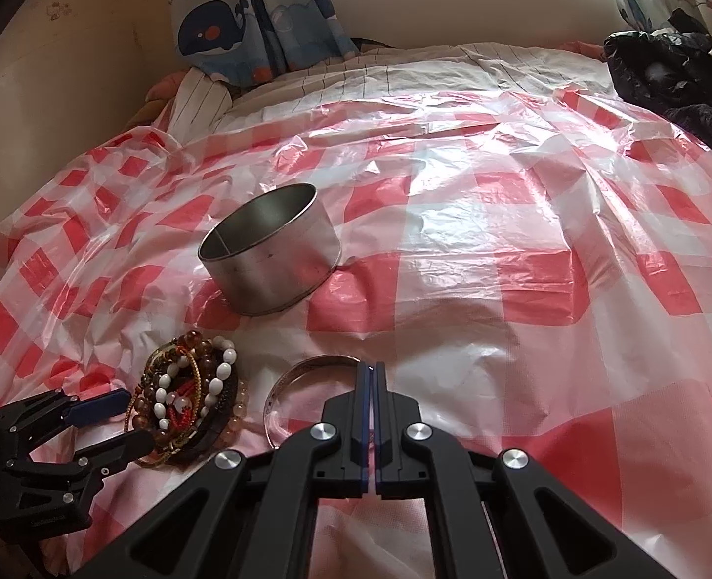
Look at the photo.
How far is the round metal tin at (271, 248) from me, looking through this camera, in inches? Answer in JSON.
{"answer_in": 6.9}

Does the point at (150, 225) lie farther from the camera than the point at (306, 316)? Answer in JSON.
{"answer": true}

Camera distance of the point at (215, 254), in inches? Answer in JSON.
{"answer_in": 8.7}

